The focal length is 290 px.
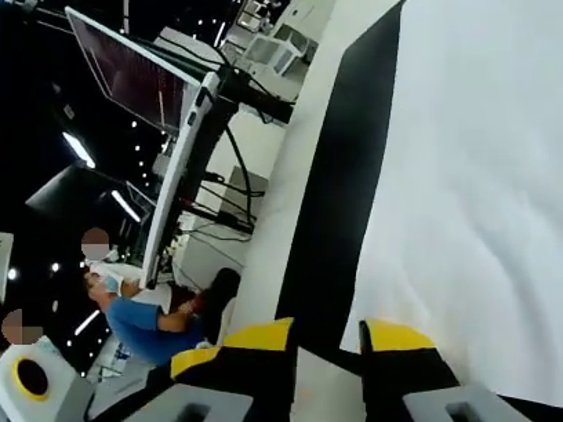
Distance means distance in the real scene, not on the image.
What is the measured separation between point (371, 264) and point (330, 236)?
0.056 metres

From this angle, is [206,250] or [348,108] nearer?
[348,108]

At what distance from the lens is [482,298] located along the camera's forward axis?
0.078 m

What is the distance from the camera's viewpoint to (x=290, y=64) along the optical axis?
8.971 ft

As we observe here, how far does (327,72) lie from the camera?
13.93 inches

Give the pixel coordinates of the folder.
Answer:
(331, 203)

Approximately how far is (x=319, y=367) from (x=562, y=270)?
0.459 feet

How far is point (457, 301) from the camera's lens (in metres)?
0.088

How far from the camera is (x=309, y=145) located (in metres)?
0.308

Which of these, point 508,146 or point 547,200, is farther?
point 508,146

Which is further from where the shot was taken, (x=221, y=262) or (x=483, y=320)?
(x=221, y=262)

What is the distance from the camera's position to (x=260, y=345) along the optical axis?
0.090 metres

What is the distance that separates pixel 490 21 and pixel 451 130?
73mm

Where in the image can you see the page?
(560,162)

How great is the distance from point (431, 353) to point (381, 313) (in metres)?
0.046

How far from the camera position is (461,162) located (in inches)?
4.18

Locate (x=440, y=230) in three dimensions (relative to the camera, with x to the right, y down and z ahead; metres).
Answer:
(0.065, 0.009, 0.107)

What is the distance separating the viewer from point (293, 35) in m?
2.512

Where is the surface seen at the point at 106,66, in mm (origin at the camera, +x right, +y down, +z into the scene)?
(-295, -225, 371)
